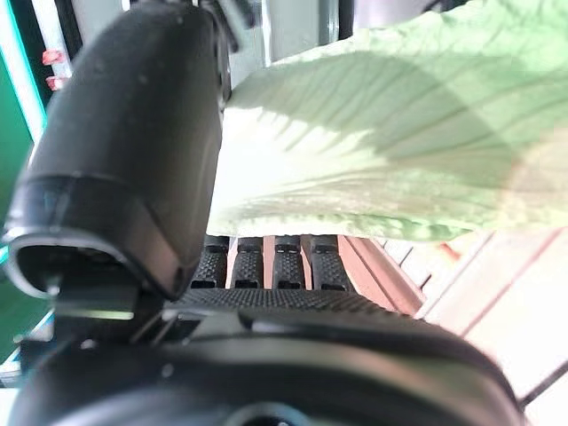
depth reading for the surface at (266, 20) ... 1.66 m
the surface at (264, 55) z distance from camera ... 1.78 m
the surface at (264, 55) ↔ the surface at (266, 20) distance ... 0.19 m
